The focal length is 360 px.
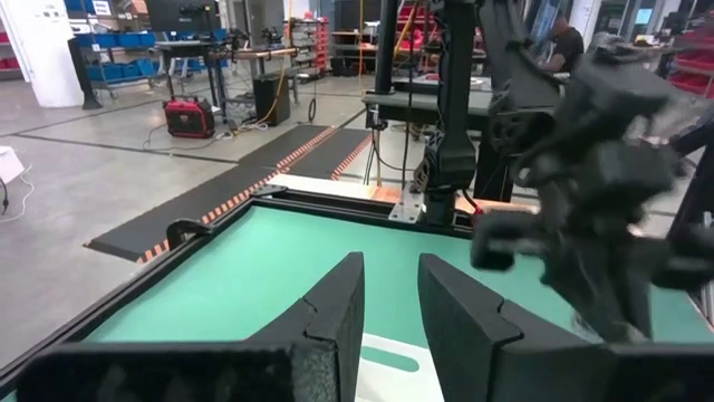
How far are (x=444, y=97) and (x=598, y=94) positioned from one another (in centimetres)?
28.7

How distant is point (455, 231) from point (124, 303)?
505 mm

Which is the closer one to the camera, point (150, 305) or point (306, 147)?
point (150, 305)

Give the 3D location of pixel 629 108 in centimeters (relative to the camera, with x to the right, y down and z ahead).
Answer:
(20.0, -7.1, 26.5)

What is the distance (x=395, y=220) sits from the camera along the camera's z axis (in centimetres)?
64.8

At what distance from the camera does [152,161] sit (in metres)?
3.152

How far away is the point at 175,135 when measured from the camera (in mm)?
3733

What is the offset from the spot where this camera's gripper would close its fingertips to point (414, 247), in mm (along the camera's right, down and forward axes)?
(79, 52, 488)

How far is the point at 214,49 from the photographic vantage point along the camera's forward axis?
371.3 cm

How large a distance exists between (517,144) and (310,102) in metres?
4.433

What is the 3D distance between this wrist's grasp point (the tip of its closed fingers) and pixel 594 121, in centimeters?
25.9

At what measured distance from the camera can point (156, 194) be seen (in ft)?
8.417

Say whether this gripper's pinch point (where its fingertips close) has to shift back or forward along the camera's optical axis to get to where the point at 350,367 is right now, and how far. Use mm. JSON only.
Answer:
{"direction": "back", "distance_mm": 35}

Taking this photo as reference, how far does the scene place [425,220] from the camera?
644mm

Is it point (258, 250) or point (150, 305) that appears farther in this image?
point (258, 250)

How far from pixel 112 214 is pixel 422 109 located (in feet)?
7.305

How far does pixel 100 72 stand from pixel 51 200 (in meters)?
2.660

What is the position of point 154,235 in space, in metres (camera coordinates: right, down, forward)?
(-1.203, 0.179, 2.099)

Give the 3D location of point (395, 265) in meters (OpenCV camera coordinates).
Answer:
(0.054, 0.093, 0.554)

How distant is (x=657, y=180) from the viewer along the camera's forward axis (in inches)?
9.52

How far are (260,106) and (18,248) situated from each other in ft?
8.045

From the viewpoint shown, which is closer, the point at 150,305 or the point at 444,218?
the point at 150,305

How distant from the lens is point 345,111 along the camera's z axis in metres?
4.523

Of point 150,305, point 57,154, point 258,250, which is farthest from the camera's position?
point 57,154

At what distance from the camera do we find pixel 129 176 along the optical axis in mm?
2855

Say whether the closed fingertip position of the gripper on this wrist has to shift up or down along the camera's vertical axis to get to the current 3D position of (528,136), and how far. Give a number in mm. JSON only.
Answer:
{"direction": "up", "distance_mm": 85}

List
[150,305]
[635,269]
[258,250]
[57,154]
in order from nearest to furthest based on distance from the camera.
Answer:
[635,269]
[150,305]
[258,250]
[57,154]
